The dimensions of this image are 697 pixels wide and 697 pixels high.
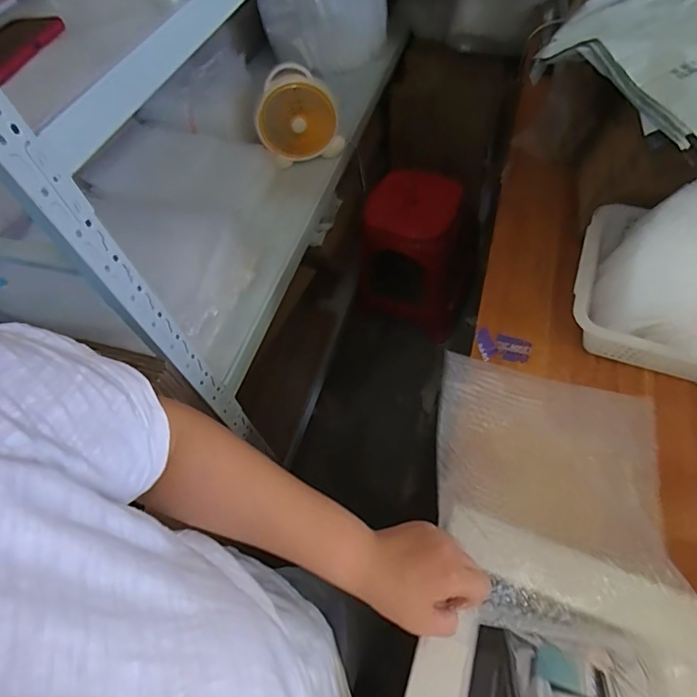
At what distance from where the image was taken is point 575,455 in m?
0.61

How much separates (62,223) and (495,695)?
62.5cm

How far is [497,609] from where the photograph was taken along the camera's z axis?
41.6 cm

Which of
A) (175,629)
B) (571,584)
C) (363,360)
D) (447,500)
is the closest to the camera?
(175,629)

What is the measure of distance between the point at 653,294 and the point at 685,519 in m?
0.28

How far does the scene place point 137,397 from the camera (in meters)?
0.29

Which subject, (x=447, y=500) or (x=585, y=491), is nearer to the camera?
(x=447, y=500)

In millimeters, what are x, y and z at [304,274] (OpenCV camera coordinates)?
(-126, -223, 1394)

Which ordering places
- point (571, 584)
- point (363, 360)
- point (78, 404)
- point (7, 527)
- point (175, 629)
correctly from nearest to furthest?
point (7, 527) → point (175, 629) → point (78, 404) → point (571, 584) → point (363, 360)

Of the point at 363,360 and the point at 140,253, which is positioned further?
the point at 363,360

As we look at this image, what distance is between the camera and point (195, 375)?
2.704 ft

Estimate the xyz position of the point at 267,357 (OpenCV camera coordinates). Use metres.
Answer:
(-0.220, 0.020, 1.324)

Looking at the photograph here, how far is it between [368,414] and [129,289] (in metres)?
1.02

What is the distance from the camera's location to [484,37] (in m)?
1.43

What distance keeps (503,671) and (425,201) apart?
1226 mm

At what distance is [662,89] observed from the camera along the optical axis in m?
0.57

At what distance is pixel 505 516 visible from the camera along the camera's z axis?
1.794 ft

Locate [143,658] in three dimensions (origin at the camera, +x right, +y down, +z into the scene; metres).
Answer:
(-0.078, 0.119, 0.194)

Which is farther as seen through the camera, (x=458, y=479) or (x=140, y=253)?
(x=140, y=253)

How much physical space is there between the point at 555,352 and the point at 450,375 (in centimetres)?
18.9

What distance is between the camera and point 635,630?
43.0cm

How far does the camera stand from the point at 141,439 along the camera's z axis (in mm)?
281

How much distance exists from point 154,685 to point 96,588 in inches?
1.69
